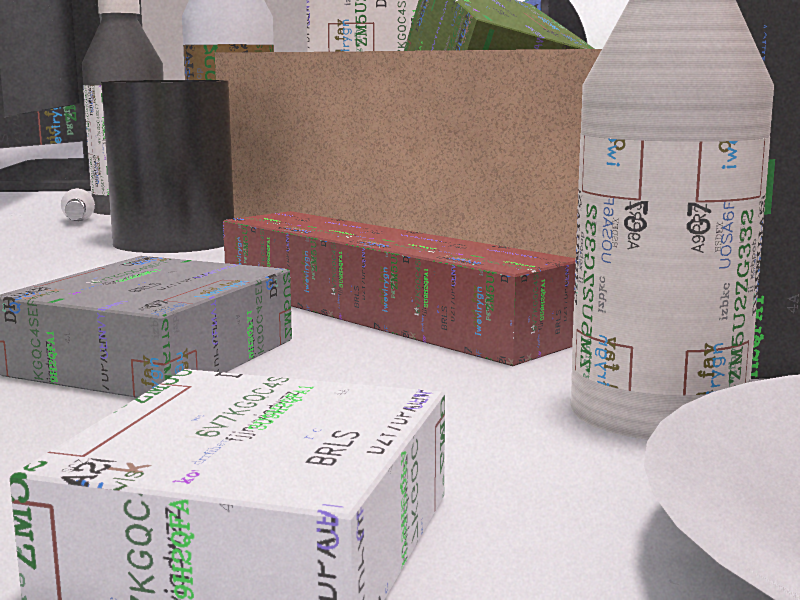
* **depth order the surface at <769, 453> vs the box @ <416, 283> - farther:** box @ <416, 283>
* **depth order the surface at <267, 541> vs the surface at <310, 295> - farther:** surface at <310, 295>
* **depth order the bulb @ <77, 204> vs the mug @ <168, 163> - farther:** bulb
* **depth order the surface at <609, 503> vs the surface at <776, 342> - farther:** surface at <776, 342>
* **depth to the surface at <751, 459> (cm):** 26.2
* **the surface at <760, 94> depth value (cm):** 29.3
